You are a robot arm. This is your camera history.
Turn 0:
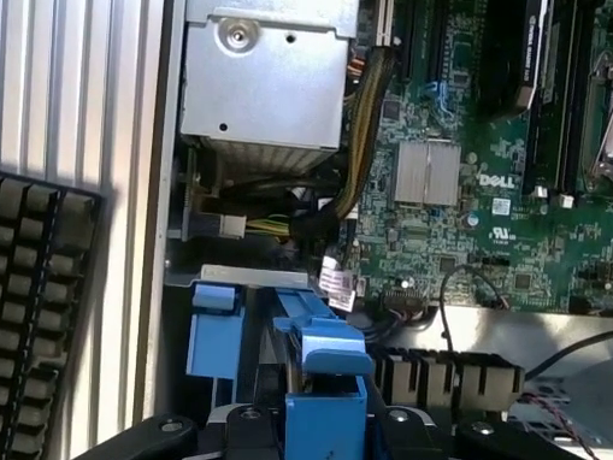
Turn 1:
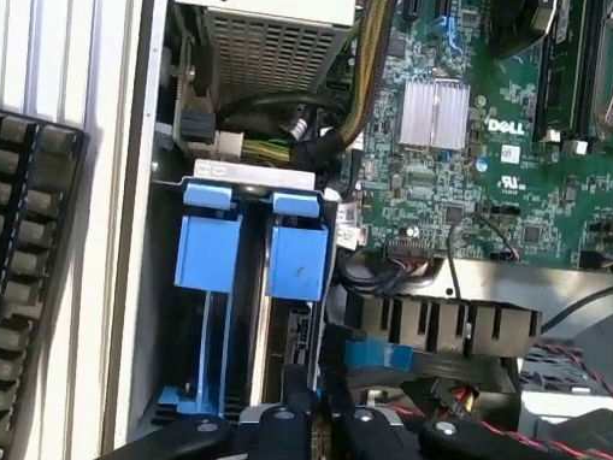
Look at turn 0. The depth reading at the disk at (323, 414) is 4.6 inches.
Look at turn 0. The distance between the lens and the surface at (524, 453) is 3.7 inches.
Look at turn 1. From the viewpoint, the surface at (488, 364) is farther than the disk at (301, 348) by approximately 2.8 inches.
